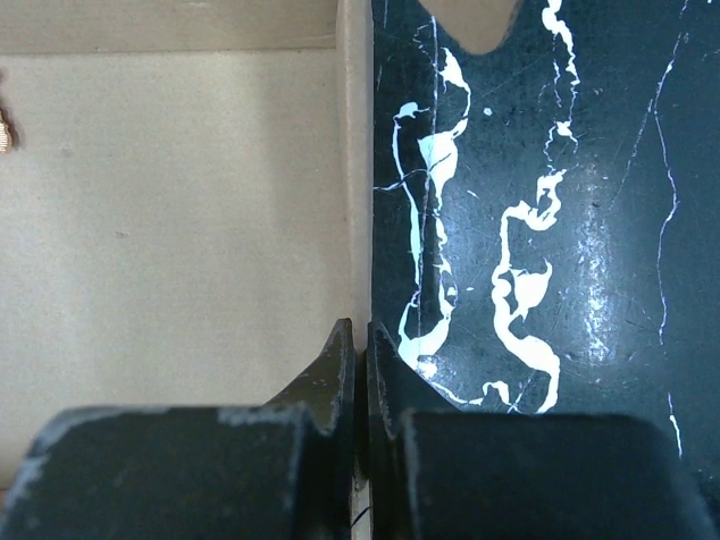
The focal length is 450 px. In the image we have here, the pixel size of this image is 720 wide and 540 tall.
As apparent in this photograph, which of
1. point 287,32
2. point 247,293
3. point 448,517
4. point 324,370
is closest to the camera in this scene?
point 448,517

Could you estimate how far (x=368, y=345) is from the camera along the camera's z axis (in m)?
0.119

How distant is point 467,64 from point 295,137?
66mm

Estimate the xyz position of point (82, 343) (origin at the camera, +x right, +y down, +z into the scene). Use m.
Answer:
(-0.115, 0.030, 0.183)

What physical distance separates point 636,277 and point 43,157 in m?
0.231

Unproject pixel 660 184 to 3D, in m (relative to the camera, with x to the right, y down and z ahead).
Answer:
(0.111, -0.032, 0.161)

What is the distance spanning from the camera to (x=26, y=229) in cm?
17.4

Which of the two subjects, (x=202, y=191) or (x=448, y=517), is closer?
(x=448, y=517)

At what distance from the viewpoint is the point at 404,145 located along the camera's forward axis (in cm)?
16.3

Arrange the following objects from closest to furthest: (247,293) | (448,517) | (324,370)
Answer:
1. (448,517)
2. (324,370)
3. (247,293)

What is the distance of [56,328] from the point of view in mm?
183

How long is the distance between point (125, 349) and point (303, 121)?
0.386 feet

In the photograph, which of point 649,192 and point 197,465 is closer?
point 197,465

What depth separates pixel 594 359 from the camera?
0.176 m

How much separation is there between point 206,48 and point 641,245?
175 mm

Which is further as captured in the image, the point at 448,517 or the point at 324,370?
the point at 324,370

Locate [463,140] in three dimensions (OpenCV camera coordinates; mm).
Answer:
(38, -47, 161)

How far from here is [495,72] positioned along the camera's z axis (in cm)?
15.6

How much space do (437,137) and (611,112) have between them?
0.205 ft

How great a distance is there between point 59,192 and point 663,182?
0.746 ft

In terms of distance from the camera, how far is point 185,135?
0.537ft

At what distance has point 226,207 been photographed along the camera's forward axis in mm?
169

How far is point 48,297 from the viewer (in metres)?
0.180
